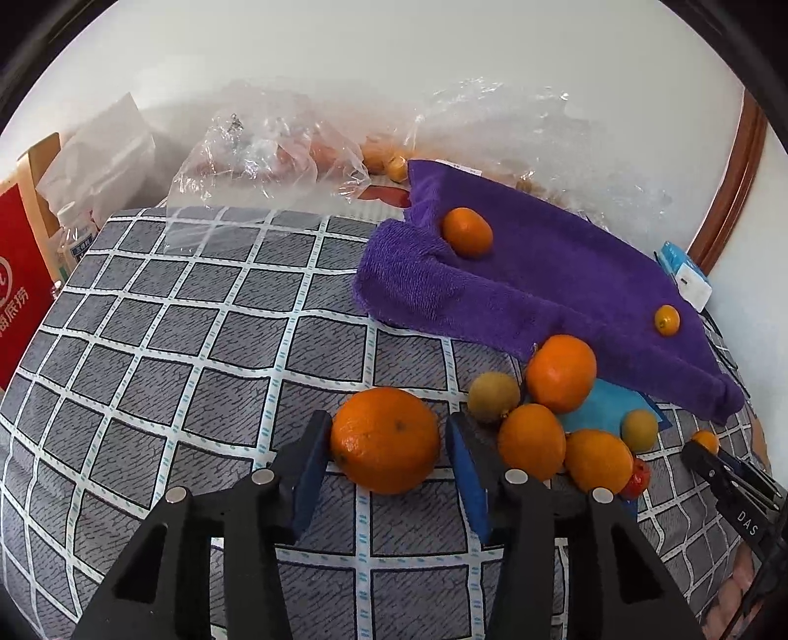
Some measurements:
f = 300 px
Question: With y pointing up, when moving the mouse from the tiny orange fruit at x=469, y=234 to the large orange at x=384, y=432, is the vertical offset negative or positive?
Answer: negative

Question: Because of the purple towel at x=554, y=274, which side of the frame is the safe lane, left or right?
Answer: left

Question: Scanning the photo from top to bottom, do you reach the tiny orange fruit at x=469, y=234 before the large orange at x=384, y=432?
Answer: yes

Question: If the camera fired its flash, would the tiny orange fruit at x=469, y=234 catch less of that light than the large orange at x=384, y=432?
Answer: yes

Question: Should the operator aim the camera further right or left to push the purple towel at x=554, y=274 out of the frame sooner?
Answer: left

